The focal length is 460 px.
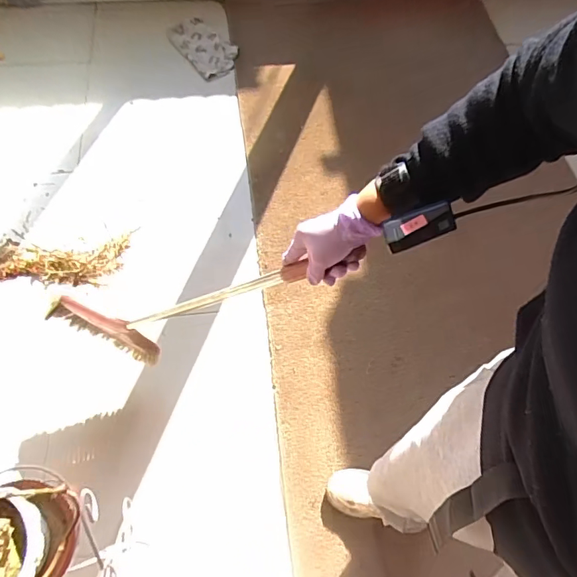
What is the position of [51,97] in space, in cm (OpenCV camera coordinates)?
(-125.7, -101.5, 242.4)

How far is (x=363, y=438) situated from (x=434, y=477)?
2.398 feet

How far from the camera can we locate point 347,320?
4.671 feet

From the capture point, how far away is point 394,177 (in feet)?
1.57

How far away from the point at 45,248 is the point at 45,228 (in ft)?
0.27

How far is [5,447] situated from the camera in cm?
131.0

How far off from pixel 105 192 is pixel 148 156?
0.749 feet

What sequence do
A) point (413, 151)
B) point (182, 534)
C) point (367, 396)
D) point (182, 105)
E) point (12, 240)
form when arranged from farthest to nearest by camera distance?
point (182, 105) > point (12, 240) > point (367, 396) > point (182, 534) > point (413, 151)

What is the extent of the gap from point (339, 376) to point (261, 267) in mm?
432

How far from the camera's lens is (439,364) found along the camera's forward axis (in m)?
1.38

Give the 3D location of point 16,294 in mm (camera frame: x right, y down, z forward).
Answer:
(-874, 20, 1467)

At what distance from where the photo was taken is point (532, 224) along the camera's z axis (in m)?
1.53

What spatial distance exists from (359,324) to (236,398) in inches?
17.16

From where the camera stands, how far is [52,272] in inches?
58.21

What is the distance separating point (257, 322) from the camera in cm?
139.7

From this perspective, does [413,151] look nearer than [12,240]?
Yes

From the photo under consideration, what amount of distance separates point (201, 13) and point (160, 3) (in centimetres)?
43.5

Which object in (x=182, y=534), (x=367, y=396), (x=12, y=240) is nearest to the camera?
(x=182, y=534)

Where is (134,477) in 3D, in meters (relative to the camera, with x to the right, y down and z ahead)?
(-0.417, 0.512, 1.236)

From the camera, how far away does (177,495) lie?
1.20 metres

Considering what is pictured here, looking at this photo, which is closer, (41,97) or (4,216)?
(4,216)

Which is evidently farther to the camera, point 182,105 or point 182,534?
point 182,105

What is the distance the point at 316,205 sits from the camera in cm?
163.9
